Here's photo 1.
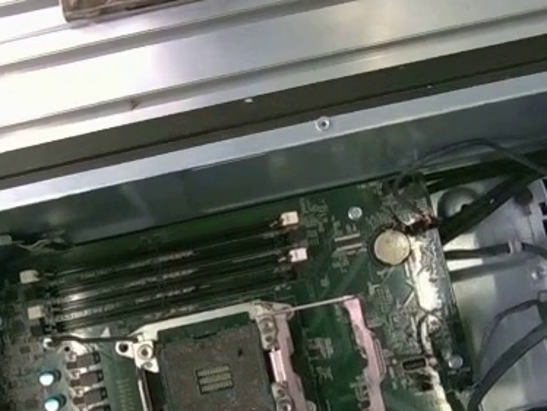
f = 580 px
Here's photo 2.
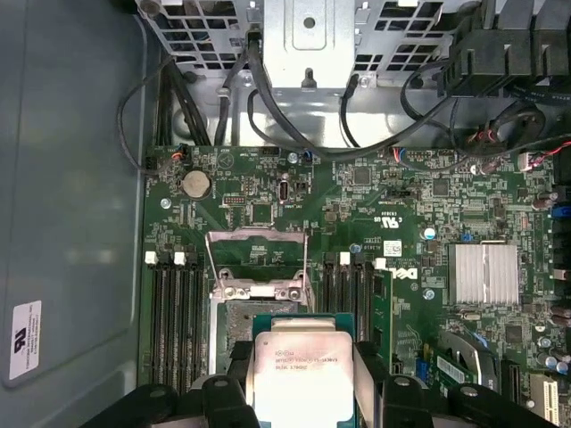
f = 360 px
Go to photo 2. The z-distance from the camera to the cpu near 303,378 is 15.3 centimeters.
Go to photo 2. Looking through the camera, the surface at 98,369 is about 21.0 centimeters away.
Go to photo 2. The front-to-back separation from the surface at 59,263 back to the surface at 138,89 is 6.7 centimeters.
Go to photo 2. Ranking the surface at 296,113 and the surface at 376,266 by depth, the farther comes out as the surface at 296,113.
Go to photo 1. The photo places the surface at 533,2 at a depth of 39.1 centimeters.
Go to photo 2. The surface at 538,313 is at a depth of 25.3 centimeters.
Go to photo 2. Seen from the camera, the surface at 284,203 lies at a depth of 26.3 centimeters.
